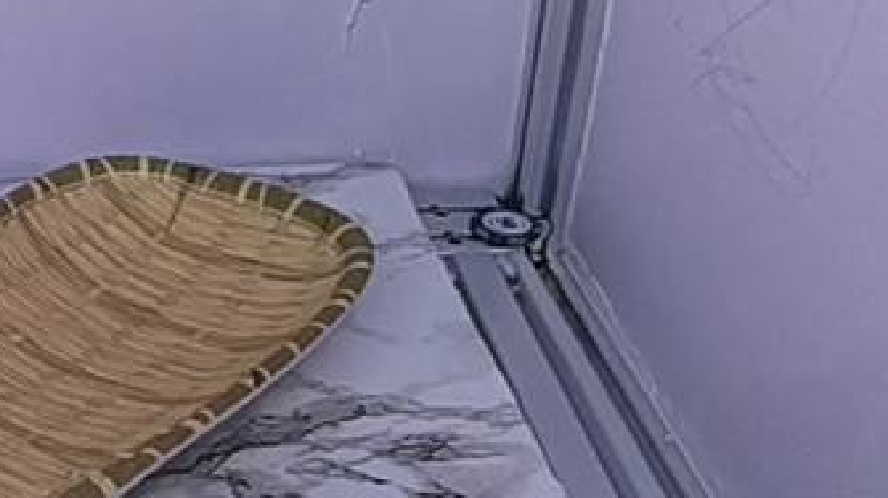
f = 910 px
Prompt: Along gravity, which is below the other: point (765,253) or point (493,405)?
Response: Point (493,405)

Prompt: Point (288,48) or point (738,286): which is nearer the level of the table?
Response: Point (738,286)

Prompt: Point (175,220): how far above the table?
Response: 0.8 inches

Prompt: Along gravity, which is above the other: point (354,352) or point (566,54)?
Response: Point (566,54)

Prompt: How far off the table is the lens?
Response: 8.7 inches

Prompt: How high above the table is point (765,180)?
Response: 3.3 inches

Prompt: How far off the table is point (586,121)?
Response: 1.5 inches

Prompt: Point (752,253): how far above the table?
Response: 2.2 inches

